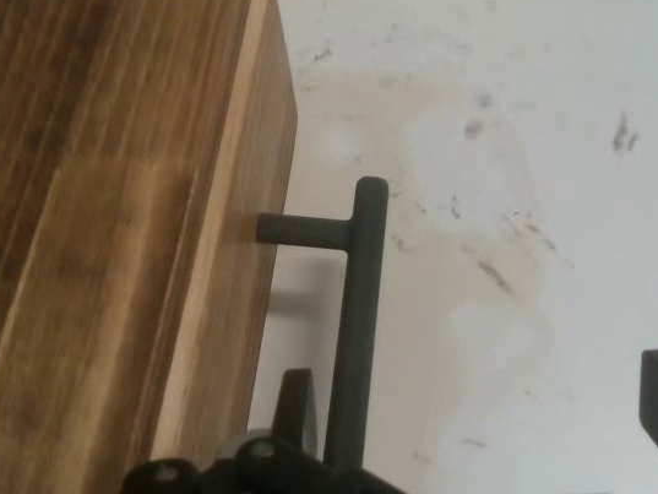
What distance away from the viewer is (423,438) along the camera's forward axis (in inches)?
13.39

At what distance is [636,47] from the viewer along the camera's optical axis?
43.2 centimetres

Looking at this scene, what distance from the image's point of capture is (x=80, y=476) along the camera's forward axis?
8.31 inches

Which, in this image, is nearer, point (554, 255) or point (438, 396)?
point (438, 396)

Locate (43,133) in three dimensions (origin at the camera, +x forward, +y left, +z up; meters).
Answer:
(0.264, 0.100, 0.040)

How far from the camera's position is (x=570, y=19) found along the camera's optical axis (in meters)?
0.45

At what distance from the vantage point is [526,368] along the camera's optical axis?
352mm

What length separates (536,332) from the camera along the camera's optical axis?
1.178 feet

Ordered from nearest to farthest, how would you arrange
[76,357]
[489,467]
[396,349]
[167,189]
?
[76,357] < [167,189] < [489,467] < [396,349]

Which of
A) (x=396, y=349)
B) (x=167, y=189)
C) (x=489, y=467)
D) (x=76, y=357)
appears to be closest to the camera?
(x=76, y=357)

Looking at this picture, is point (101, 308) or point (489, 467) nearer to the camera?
point (101, 308)

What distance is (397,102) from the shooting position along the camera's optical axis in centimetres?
42.6

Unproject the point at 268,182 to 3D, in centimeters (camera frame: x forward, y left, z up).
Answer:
(34.4, 2.8, 3.0)

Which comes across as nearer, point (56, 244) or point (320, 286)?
point (56, 244)

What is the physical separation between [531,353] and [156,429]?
19.8 centimetres

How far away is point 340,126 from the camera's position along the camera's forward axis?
1.381ft

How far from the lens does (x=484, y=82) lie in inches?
16.83

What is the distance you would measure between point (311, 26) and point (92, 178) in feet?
0.79

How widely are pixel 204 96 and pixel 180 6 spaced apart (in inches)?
1.71

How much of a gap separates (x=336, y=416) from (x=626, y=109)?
0.25 m

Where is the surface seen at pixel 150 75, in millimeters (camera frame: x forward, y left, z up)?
(274, 65, 63)

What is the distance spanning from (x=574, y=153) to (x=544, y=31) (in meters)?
0.09

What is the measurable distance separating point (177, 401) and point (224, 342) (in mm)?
50
